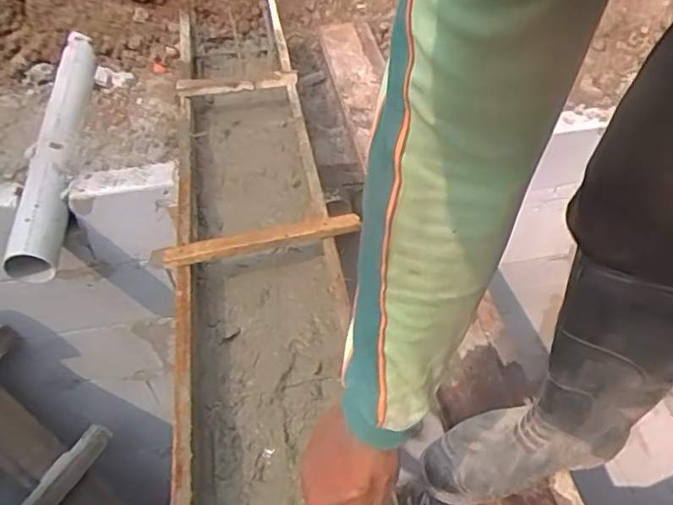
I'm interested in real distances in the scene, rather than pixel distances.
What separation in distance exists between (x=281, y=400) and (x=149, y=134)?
0.834 meters

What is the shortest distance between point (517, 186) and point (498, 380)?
53.8cm

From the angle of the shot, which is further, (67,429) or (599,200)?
(67,429)

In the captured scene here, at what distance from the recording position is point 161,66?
5.244 ft

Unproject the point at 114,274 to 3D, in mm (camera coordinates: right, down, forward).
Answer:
(-493, 52, 1426)

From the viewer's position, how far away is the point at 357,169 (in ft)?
4.316

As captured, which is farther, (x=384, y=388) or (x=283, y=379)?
(x=283, y=379)

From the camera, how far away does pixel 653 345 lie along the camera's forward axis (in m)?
0.559

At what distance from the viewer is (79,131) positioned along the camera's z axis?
56.09 inches

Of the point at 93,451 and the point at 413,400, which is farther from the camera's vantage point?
the point at 93,451

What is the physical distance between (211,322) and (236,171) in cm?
35.8

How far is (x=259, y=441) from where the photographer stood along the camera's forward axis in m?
0.782

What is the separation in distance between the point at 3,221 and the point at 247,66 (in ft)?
2.040

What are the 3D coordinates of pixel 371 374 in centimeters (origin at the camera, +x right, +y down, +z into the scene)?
(2.7, 9.1, 45.7)

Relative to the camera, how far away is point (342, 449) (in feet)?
1.699

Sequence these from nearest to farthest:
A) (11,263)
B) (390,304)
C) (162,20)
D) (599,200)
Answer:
(390,304) → (599,200) → (11,263) → (162,20)

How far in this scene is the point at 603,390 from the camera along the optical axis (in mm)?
644

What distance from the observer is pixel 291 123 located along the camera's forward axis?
1226 mm

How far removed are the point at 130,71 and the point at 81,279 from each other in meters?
0.536

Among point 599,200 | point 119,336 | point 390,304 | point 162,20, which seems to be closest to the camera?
point 390,304

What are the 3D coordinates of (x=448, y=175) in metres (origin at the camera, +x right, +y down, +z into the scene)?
(0.068, -0.046, 0.370)

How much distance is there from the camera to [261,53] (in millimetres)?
1483

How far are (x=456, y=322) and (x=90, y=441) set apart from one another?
138.8cm
